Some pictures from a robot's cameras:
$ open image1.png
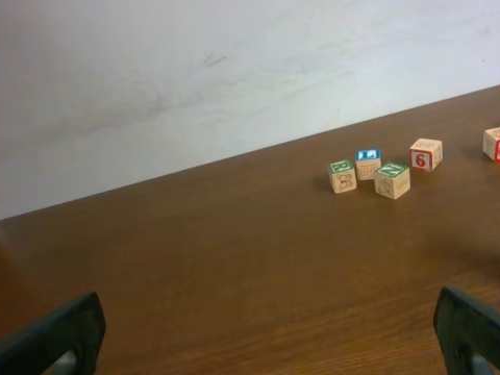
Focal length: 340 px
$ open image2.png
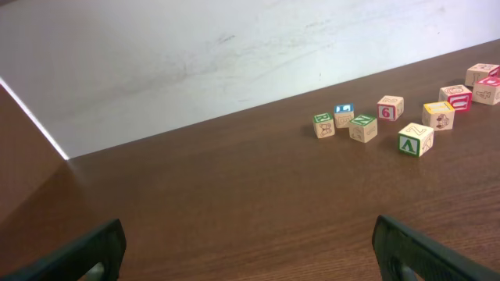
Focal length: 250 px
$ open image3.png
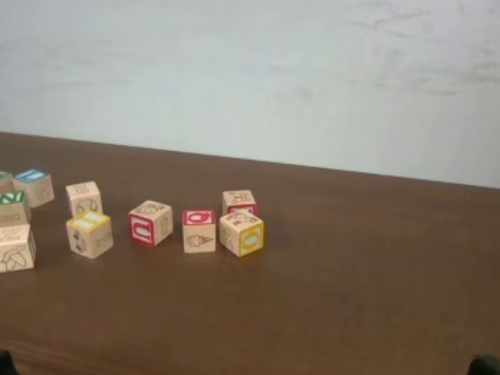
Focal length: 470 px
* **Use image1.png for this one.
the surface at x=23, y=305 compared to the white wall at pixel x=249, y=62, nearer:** The surface at x=23, y=305.
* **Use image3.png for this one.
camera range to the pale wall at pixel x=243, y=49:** 23.1in.
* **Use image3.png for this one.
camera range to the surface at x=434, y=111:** 22.3in.
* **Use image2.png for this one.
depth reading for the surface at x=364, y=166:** 13.7in.
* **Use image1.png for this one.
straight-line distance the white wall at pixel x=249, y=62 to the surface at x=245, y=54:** 0.5in.
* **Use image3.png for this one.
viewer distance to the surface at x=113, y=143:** 27.1in.
